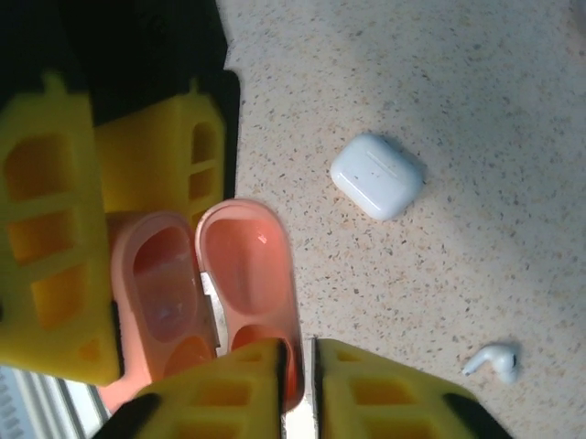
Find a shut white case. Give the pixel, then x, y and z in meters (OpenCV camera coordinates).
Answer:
(377, 175), at (0.056, -0.032, 0.239)

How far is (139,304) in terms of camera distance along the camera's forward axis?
2.78 inches

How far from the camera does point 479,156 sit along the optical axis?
24.2 cm

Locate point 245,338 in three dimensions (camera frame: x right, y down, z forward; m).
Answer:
(-0.011, 0.027, 0.084)

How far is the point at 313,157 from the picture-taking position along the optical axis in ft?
0.900

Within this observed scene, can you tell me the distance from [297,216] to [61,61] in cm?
22.5

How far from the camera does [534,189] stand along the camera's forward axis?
0.755ft

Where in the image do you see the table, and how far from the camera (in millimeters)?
(477,73), 247 millimeters

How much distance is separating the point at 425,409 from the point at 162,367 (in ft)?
0.176

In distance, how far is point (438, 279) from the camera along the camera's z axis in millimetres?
241

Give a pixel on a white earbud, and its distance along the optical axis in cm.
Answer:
(495, 362), 21.7 cm

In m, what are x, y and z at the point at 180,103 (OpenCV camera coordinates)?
(-0.024, -0.025, 0.075)

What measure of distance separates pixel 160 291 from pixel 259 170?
0.717ft

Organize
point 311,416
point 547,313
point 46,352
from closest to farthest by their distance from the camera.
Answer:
point 46,352 → point 547,313 → point 311,416

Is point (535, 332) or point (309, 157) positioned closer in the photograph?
point (535, 332)

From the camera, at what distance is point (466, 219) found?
0.787 ft

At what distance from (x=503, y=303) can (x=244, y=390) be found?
0.715 feet

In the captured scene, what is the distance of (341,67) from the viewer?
0.276 m

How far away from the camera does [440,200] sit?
246 millimetres

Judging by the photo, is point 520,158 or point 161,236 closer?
point 161,236
